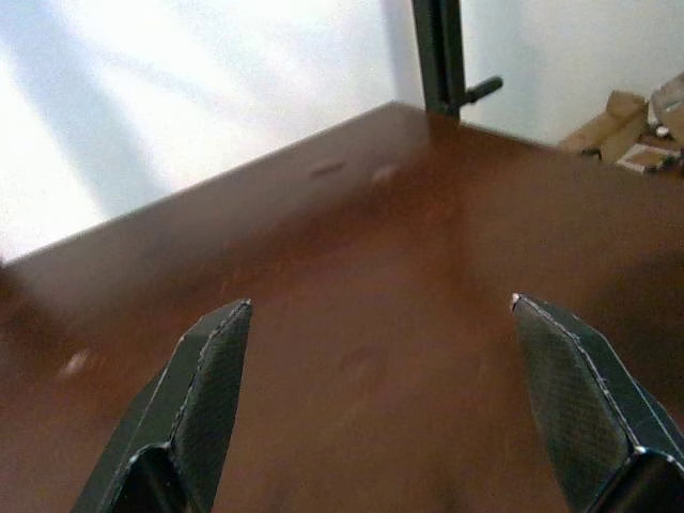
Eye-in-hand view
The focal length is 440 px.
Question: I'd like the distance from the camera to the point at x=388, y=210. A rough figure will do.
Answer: roughly 40 cm

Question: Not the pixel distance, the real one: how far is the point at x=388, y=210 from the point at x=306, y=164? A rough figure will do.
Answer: roughly 18 cm

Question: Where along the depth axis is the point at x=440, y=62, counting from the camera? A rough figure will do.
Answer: roughly 79 cm

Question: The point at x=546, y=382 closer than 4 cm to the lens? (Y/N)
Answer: N

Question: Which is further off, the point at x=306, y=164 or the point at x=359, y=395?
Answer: the point at x=306, y=164

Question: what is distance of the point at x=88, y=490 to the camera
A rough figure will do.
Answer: roughly 6 cm

